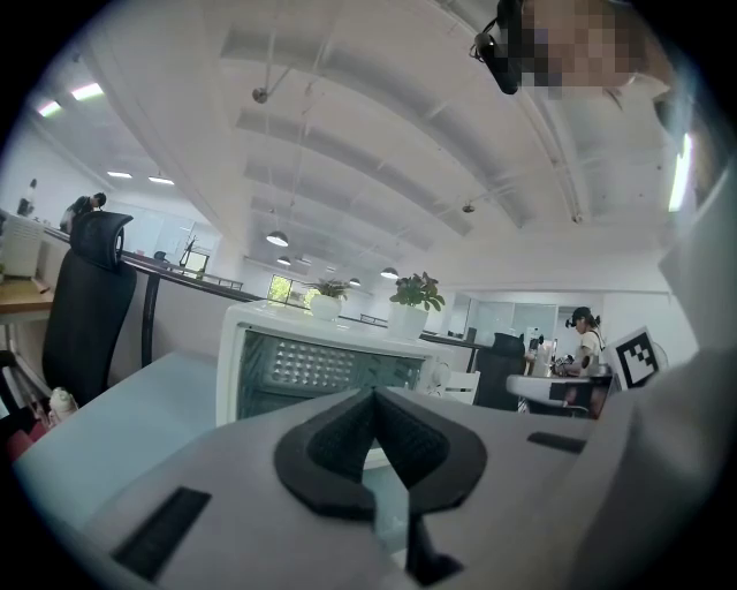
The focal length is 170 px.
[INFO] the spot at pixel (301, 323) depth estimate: 225 mm
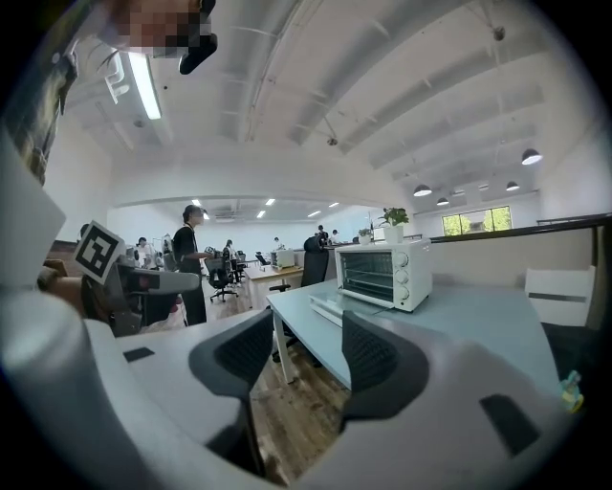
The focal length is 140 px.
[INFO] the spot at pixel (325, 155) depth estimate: 3589 mm
